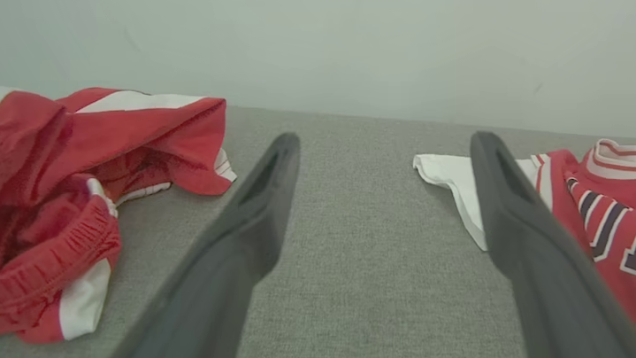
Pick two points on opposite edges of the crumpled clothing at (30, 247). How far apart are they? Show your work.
Physical size ≈ 12.9 cm
Edge pixels: (30, 93), (30, 342)
Size in the image = 342 − 93 = 249 px
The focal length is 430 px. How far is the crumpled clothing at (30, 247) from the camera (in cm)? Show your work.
Distance from the camera = focal length × physical size / size in the image = 430 × 12.9 / 249 = 22.3 cm
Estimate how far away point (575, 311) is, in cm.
6.3
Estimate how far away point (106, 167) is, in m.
0.270
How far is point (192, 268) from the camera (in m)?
0.070
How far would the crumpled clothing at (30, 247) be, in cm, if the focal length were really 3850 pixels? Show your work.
Distance from the camera = focal length × physical size / size in the image = 3850 × 12.9 / 249 = 199.5 cm
